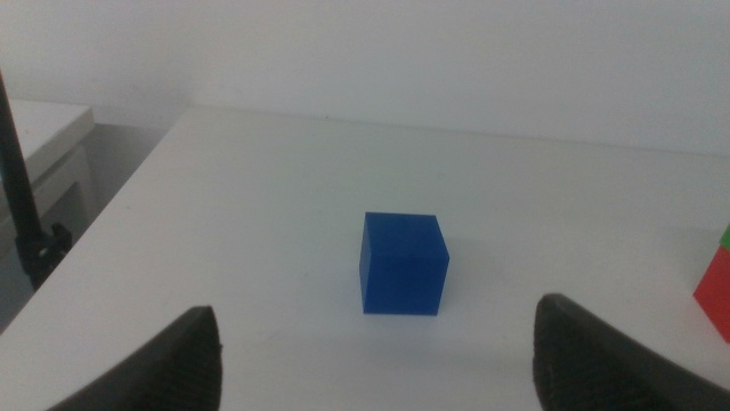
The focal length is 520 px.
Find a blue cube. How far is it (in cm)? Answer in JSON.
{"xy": [404, 255], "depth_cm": 31.7}
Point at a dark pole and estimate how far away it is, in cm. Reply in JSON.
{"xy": [43, 249], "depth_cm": 46.1}
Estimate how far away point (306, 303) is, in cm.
35.2
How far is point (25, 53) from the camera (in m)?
0.60
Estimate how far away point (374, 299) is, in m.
0.34
